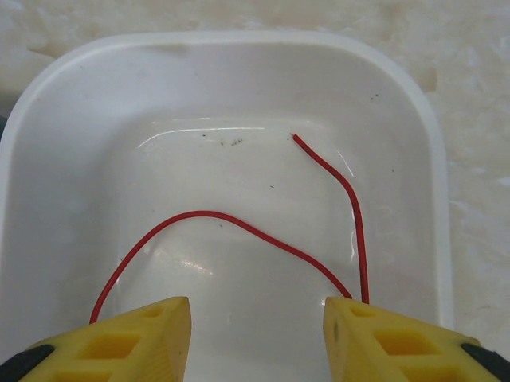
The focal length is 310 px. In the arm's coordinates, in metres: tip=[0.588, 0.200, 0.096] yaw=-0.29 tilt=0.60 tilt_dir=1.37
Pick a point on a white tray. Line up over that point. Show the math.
White tray: at (119, 138)
Spot straight below the gripper: (264, 281)
Error right in the picture ≈ -0.075 m
Error up in the picture ≈ 0.075 m
Picture right, in the arm's axes = (cos(yaw), sin(yaw)) = (cos(-0.29), sin(-0.29)) = (0.958, -0.286)
Picture up, in the arm's axes = (-sin(yaw), cos(yaw)) = (0.286, 0.958)
Move = error right × picture right + error up × picture up = -0.075 × (0.958, -0.286) + 0.075 × (0.286, 0.958) = (-0.050, 0.093) m
Goal = tip + move = (0.588, 0.200) + (-0.050, 0.093) = (0.538, 0.293) m
Length of the move = √((-0.050)² + 0.093²) = 0.106 m
Lined up to begin with (within 0.02 m)? 0.106 ≥ 0.02, so no
